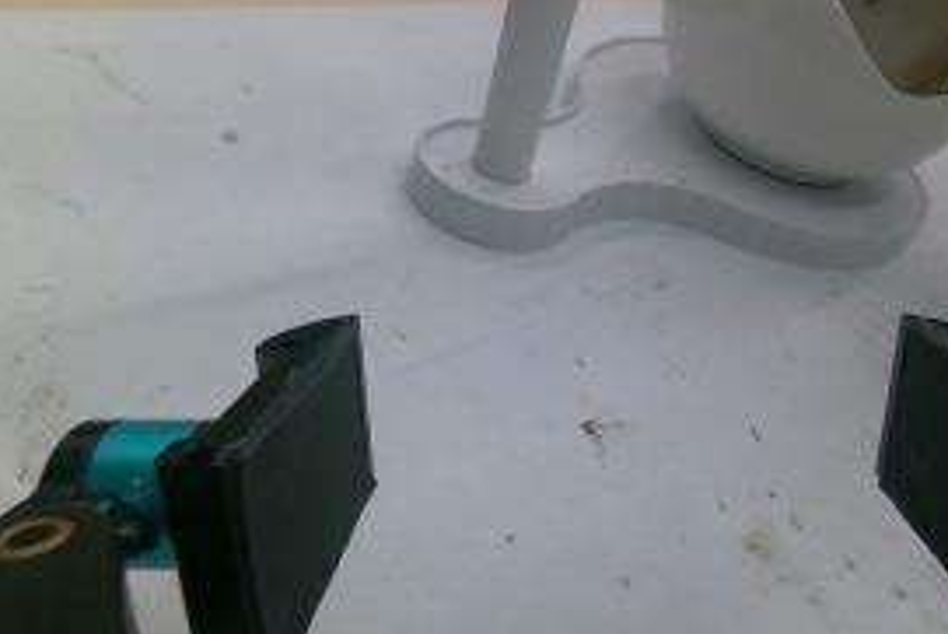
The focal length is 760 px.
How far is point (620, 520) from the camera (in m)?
0.185
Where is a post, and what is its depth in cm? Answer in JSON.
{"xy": [529, 57], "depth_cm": 22.9}
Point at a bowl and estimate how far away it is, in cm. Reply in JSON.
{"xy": [834, 50], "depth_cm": 25.5}
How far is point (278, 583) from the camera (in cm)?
7.6
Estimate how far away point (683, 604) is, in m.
0.173
